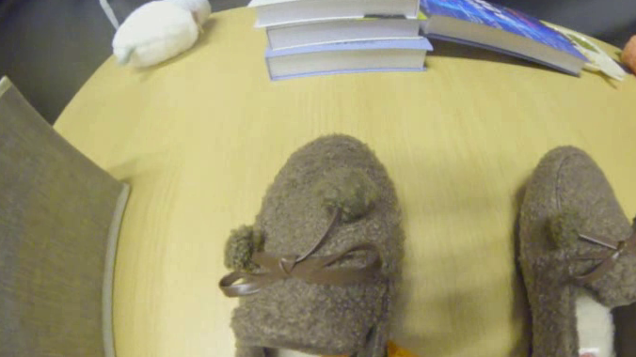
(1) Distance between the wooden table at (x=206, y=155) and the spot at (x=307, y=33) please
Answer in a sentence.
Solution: The Euclidean distance from the wooden table at (x=206, y=155) to the spot at (x=307, y=33) measures 16 cm.
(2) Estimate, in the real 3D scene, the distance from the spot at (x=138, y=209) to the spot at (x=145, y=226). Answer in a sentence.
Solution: The real-world distance between the spot at (x=138, y=209) and the spot at (x=145, y=226) is approximately 2 cm.
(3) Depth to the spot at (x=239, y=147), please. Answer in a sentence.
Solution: The spot at (x=239, y=147) appears at a camera distance of 26 cm.
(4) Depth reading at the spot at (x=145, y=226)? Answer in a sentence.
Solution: The spot at (x=145, y=226) is at a depth of 22 cm.
